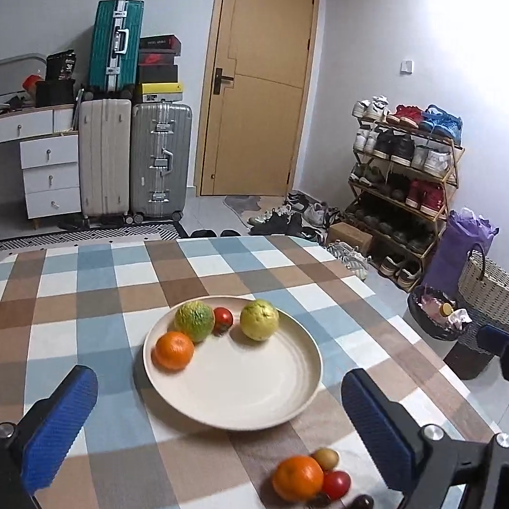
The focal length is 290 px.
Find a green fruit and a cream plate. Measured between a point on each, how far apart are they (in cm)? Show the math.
Green fruit: pixel (193, 318), depth ≈ 32.9 cm
Cream plate: pixel (238, 383), depth ≈ 30.7 cm
Difference in the image plane ≈ 8.6 cm
Depth difference = 32.9 − 30.7 = 2.2 cm
Straight-line distance = √(difference in the image plane² + depth difference²) = √(8.6² + 2.2²) = 8.9 cm
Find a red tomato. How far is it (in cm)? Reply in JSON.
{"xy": [336, 482], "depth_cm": 18.9}
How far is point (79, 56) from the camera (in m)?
1.240
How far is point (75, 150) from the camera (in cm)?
138.8
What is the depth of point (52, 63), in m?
1.079
